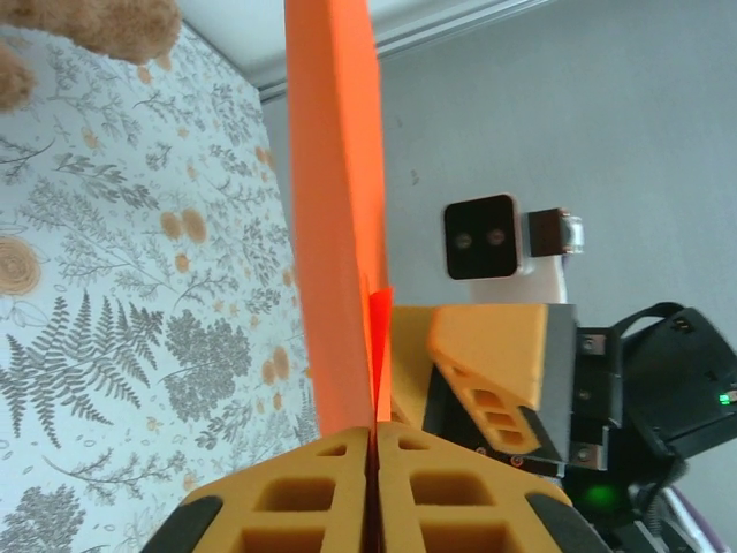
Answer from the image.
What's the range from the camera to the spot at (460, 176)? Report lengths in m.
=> around 0.746 metres
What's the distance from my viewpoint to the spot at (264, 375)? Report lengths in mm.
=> around 558 millimetres
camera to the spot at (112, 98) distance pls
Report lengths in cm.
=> around 41.5 centimetres
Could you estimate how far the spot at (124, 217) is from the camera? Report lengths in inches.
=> around 15.5 inches
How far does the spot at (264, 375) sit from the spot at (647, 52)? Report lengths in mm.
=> around 725 millimetres
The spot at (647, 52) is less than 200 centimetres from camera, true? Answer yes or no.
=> yes
